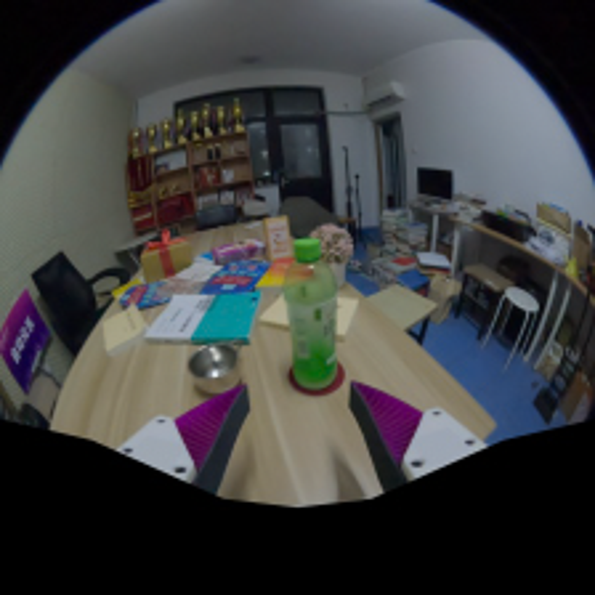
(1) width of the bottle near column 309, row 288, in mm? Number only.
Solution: 51
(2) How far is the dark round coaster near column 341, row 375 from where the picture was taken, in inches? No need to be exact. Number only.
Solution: 14
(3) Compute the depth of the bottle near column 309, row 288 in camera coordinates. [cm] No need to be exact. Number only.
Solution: 24
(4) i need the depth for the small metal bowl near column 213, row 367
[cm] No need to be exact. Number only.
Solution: 34
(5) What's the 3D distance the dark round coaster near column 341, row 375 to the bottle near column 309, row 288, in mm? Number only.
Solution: 178
